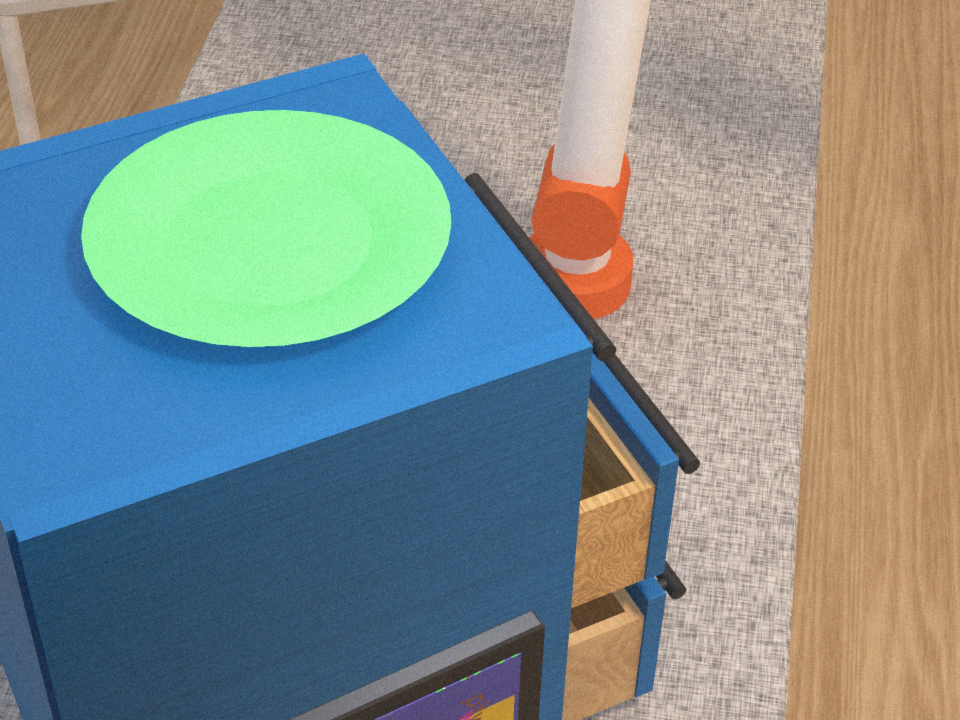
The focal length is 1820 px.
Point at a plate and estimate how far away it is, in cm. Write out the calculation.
Pixel: (266, 228)
Endpoints: (81, 235), (450, 221)
Apparent span = √((450 − 81)² + (235 − 221)²) = 369 px
True span ≈ 17.5 cm
Depth = focal length × true span ÷ apparent span = 1820 × 17.5 ÷ 369 = 86.3 cm
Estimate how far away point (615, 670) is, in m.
1.084
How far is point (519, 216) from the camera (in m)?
1.470
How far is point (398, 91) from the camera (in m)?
1.590
